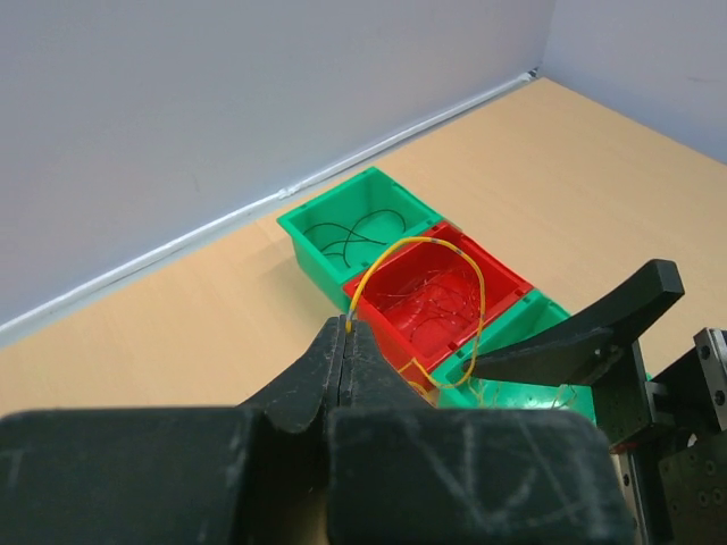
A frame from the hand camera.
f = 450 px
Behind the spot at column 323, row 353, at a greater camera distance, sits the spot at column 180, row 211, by 45.2 cm.
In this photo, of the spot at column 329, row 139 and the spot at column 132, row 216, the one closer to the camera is the spot at column 132, row 216.
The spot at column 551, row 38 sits 78.4 cm from the camera.
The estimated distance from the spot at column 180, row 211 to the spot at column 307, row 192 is 17.6 cm.
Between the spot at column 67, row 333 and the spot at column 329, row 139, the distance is 41.2 cm.
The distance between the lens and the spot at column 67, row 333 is 49.4 cm.
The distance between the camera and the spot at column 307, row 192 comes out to 64.3 cm.
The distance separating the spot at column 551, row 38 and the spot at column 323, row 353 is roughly 87.9 cm.
